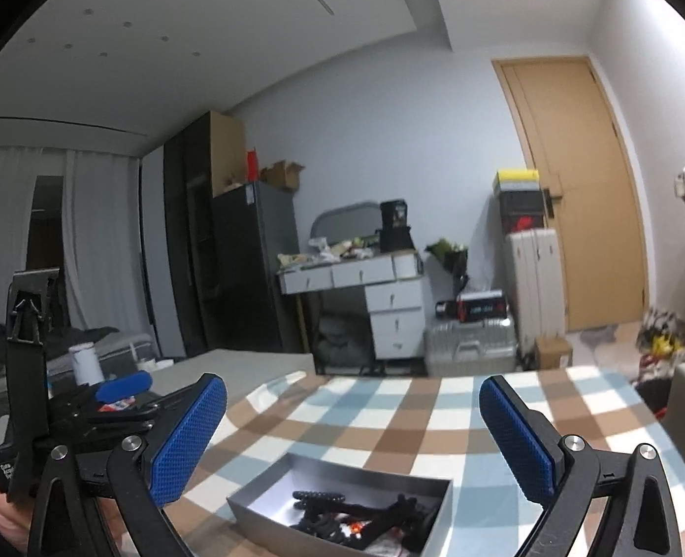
**Question:** How far does the point at x=366, y=458 lie from the point of view of this shot, in feet?
**Answer:** 1.1

**Question:** What distance is the point at x=486, y=319 from the camera at, in feet?
**Answer:** 4.4

**Question:** I'd like to know how much farther the point at x=351, y=298 is than the point at x=521, y=230 from where the camera is. (Unit: feet)
**Answer:** 2.6

**Question:** Is the point at x=215, y=354 or is the checked table near x=395, y=414 the farther one from the camera?
**Answer:** point at x=215, y=354

**Question:** camera to the point at x=389, y=281 distance pls
(Unit: feet)
**Answer:** 5.8

**Question:** Tell me the distance from the viewpoint to the point at x=442, y=129. (Unit: feet)
**Answer:** 6.4

**Question:** how far is it the checked table near x=395, y=414 to the point at x=486, y=319
(Unit: feet)
**Answer:** 3.5

